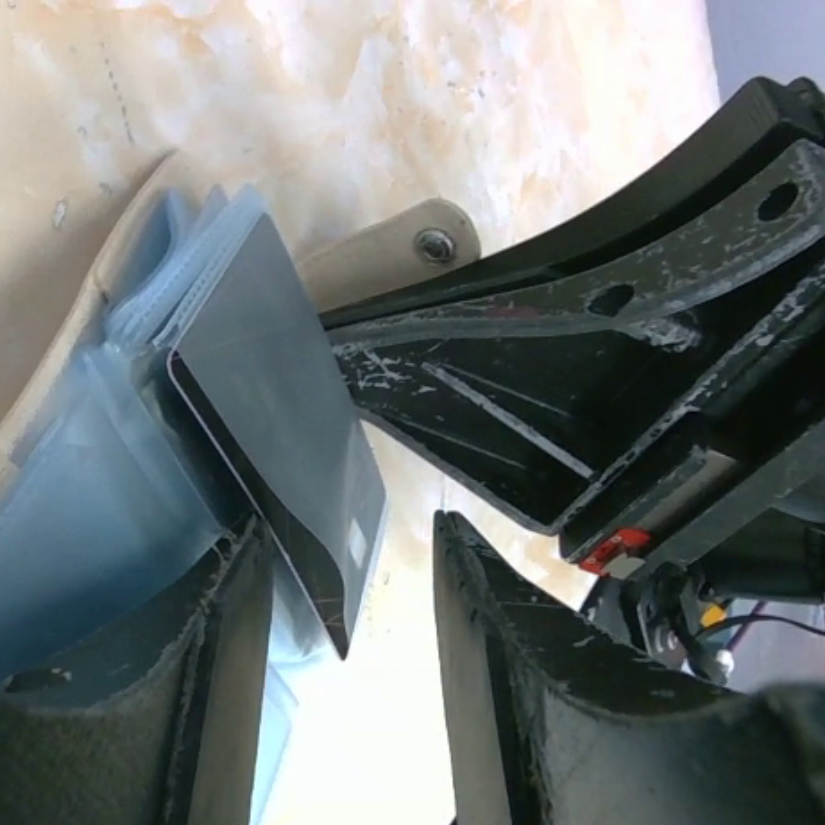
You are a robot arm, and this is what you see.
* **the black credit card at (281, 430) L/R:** left
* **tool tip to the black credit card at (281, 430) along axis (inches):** 0.7
